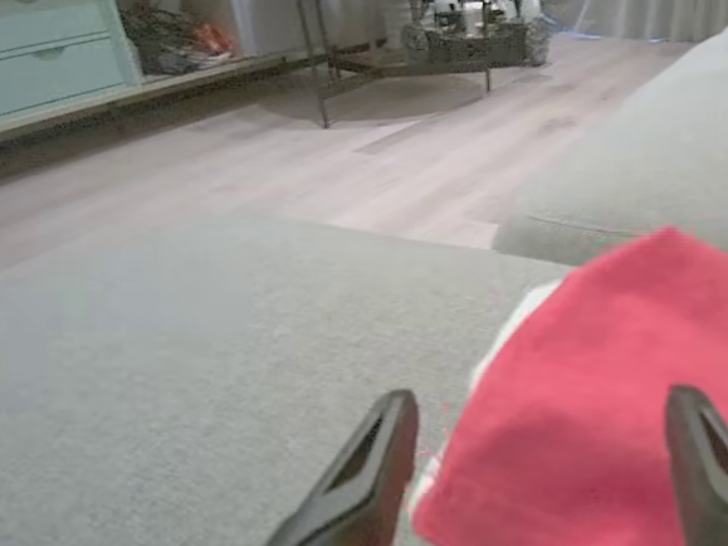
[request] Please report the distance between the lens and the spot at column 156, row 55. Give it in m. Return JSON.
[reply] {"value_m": 2.511}
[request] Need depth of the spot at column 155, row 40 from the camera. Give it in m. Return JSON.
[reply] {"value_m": 2.533}
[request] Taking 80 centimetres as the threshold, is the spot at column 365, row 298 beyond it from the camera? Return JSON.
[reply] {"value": false}
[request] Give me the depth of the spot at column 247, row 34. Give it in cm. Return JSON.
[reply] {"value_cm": 263.8}
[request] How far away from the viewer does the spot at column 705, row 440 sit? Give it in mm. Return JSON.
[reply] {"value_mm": 84}
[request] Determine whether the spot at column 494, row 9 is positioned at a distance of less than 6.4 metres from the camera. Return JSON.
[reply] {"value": true}
